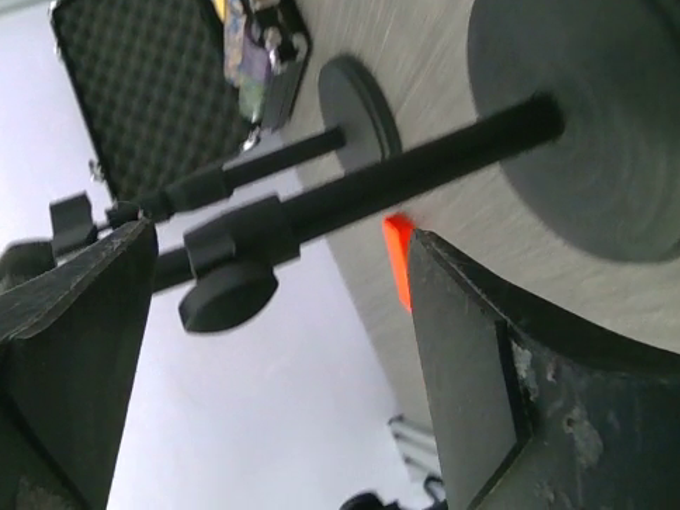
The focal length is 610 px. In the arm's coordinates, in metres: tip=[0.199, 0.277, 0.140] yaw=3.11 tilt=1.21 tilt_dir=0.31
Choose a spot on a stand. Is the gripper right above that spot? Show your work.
Stand: at (611, 75)
Spot straight below the gripper: (665, 92)
Error right in the image: about -0.014 m
Error up in the image: about -0.010 m, ignoring height (the point only appears above the landing spot because of the viewpoint)
Image right, in the arm's axes = (cos(yaw), sin(yaw)) = (cos(3.11), sin(3.11)) = (-1.000, 0.032)
Image up, in the arm's axes = (-sin(yaw), cos(yaw)) = (-0.032, -1.000)
Move = error right * image right + error up * image up = -0.014 * (-1.000, 0.032) + (-0.010) * (-0.032, -1.000) = (0.014, 0.010) m
Goal = tip + move = (0.199, 0.277) + (0.014, 0.010) = (0.213, 0.287) m
Length of the move = sqrt(0.014^2 + 0.010^2) = 0.017 m
Lined up (within 0.02 m)? 0.017 < 0.02, so yes
